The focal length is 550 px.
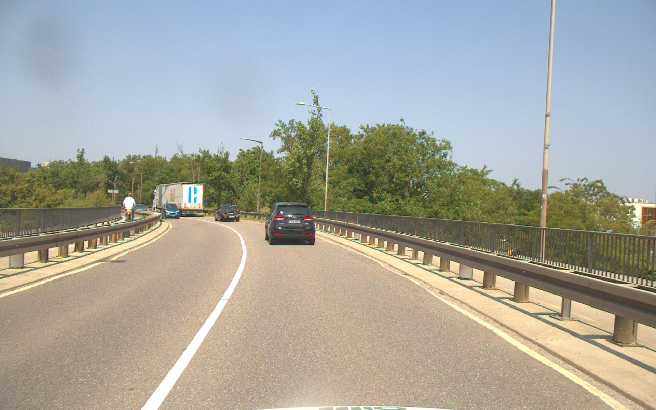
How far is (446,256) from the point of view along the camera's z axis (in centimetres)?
1159

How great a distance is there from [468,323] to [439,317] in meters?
0.62

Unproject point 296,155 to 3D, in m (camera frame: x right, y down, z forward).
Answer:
(-3.31, -3.87, 49.08)

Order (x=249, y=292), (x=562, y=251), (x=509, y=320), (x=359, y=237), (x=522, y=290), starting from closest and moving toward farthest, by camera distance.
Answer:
(x=509, y=320) → (x=522, y=290) → (x=249, y=292) → (x=562, y=251) → (x=359, y=237)

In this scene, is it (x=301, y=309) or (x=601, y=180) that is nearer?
(x=301, y=309)

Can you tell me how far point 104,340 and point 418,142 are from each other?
43.4 metres

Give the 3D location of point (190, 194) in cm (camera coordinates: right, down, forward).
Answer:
(-1719, -80, 6636)

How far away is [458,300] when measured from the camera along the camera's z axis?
29.3 feet

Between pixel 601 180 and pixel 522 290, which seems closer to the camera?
pixel 522 290

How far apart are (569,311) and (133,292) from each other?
6924mm

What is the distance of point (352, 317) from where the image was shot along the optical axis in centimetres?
755

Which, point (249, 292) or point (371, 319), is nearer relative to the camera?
point (371, 319)

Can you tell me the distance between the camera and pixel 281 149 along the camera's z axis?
55.5 meters

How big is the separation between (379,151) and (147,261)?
96.8ft

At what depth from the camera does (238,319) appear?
24.1ft

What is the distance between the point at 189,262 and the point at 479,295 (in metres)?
8.28

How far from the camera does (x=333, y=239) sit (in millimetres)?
23611

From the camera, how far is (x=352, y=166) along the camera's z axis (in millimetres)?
48384

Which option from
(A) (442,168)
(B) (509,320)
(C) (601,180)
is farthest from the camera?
(C) (601,180)

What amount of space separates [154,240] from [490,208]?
34973 millimetres

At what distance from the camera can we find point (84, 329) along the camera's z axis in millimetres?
6724

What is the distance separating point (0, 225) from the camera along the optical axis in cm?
1652

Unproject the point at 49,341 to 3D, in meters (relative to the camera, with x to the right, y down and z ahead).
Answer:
(-3.16, 1.49, 6.13)
